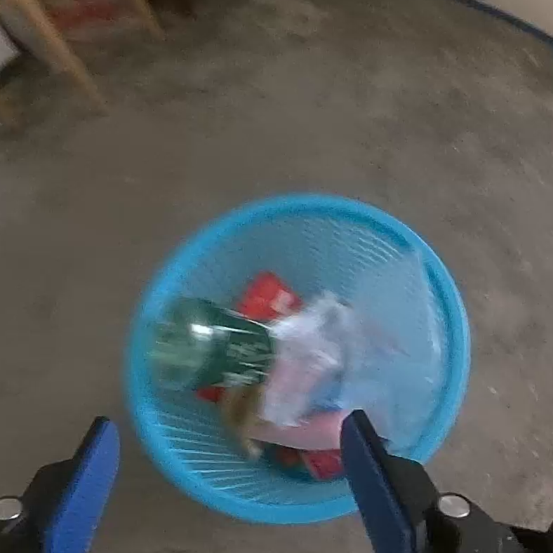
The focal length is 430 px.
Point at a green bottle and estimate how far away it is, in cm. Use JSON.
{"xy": [201, 342], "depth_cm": 29.6}
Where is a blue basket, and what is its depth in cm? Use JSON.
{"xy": [314, 241], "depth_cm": 36.0}
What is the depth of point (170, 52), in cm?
94.3
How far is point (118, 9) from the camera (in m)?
1.037
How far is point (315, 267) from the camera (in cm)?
37.3
